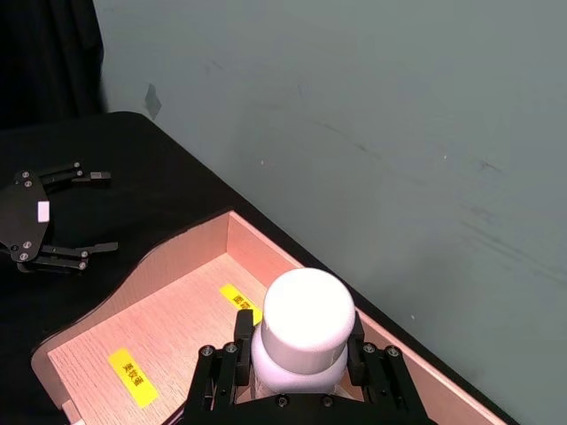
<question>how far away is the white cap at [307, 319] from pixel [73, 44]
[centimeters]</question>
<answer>89.6 centimeters or so.</answer>
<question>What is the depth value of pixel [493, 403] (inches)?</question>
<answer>Estimated at 14.4 inches.</answer>
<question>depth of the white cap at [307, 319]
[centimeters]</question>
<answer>It's about 12.1 centimeters away.</answer>
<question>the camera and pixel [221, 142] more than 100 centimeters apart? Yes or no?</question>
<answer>no</answer>
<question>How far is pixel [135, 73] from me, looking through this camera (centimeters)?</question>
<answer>The depth is 72.0 centimeters.</answer>
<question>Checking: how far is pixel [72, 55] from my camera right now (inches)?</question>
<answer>Approximately 30.5 inches.</answer>
